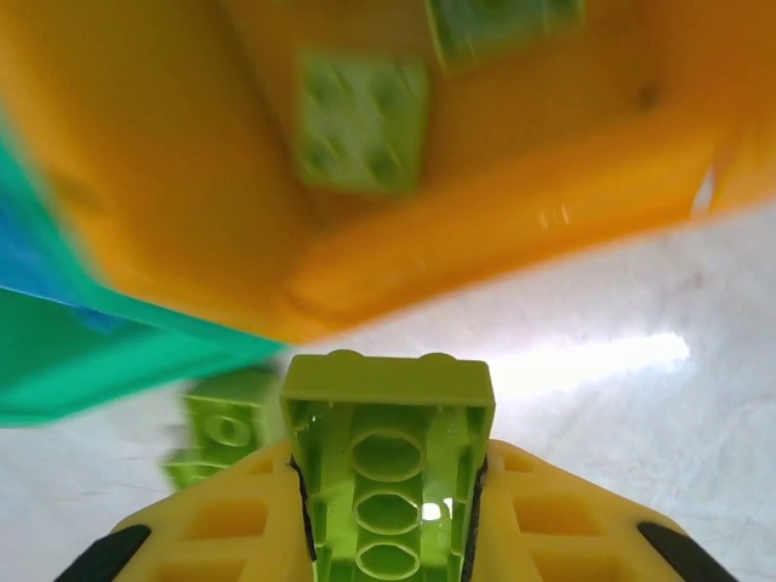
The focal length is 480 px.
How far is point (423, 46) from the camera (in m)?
0.129
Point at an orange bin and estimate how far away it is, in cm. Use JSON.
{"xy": [602, 102], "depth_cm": 12.4}
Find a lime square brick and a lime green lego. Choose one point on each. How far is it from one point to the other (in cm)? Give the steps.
Lime square brick: at (233, 406), depth: about 16.8 cm
Lime green lego: at (365, 103), depth: about 11.6 cm
Offset across the image: about 9.9 cm
Depth offset = 16.8 - 11.6 = 5.2 cm
Straight-line distance = sqrt(offset across the image^2 + depth offset^2) = sqrt(9.9^2 + 5.2^2) = 11.2 cm
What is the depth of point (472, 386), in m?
0.071
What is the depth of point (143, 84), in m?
0.094
